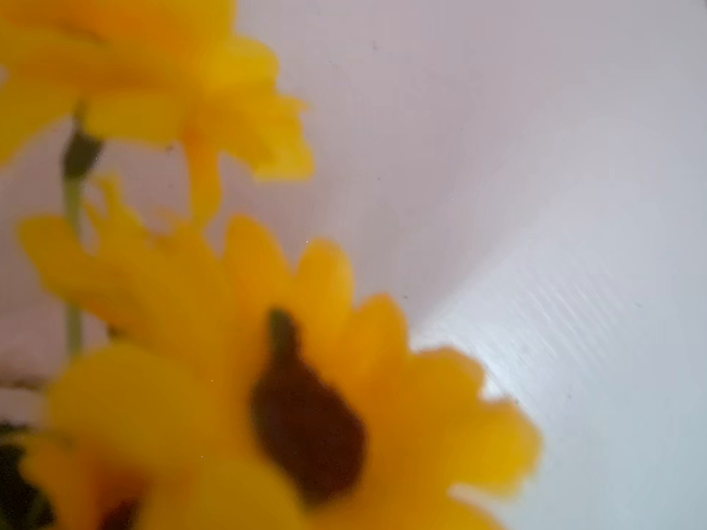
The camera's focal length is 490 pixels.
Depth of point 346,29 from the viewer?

14.8 centimeters

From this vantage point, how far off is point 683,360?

17.3 centimeters

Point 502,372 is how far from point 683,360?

6.4 centimeters

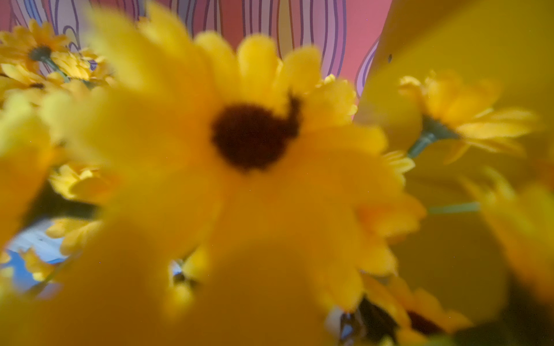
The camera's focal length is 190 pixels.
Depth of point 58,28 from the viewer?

39.4 centimeters

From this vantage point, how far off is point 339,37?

35.3 centimeters

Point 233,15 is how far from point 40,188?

39.1 centimeters

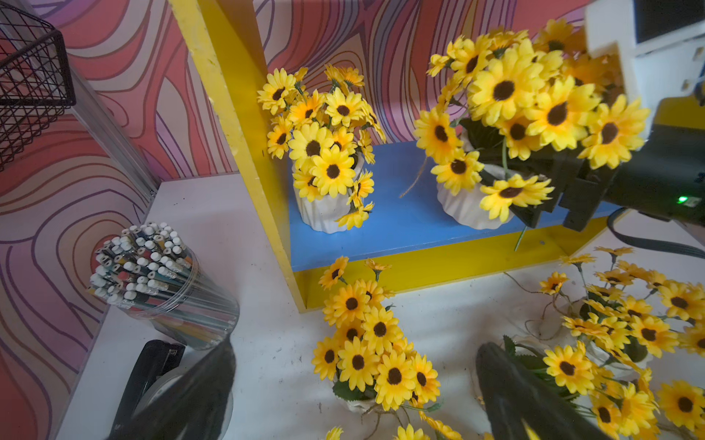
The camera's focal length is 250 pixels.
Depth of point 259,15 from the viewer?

42.8 centimeters

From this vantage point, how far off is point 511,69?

15.5 centimeters

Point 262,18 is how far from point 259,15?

0.5 centimeters

